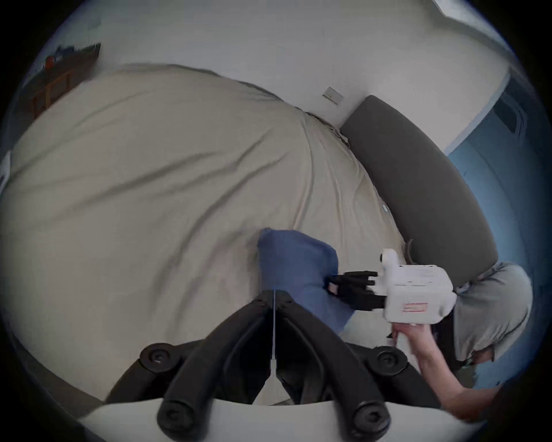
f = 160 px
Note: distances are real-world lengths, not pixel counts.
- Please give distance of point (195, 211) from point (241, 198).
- about 10.1 cm
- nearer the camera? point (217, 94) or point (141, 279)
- point (141, 279)
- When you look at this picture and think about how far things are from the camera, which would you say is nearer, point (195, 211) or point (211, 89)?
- point (195, 211)
